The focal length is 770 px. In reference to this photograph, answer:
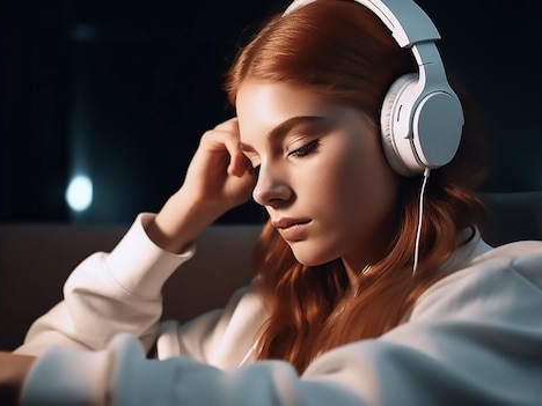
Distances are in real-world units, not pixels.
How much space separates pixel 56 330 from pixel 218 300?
0.28 metres

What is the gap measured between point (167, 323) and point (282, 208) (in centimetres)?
46

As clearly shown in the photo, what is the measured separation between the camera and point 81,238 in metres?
1.43

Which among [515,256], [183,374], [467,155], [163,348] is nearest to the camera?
[183,374]

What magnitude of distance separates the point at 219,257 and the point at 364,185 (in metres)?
0.54

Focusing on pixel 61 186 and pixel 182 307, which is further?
pixel 61 186

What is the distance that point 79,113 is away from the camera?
76.0 inches

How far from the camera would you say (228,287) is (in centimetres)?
137

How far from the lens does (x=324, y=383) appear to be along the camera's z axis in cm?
60

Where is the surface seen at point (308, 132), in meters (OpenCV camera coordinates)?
(0.04, -0.08, 0.89)

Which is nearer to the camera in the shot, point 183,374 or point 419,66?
point 183,374

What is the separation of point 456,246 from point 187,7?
1350mm

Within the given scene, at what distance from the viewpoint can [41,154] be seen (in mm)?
1926

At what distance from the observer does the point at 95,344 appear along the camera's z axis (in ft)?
3.96

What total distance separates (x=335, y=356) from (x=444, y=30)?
1.52m

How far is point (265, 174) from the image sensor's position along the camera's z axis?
2.94 ft

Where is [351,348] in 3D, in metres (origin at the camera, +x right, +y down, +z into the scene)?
(0.06, 0.12, 0.62)

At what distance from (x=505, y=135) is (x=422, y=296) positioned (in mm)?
1307

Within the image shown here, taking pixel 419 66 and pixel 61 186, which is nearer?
pixel 419 66

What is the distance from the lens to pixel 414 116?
2.73 feet

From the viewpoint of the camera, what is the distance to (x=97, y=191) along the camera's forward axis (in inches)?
76.4

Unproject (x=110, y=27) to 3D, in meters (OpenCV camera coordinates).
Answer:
(-0.41, -0.45, 1.99)

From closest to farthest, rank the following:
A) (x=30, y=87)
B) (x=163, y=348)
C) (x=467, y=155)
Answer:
(x=467, y=155), (x=163, y=348), (x=30, y=87)
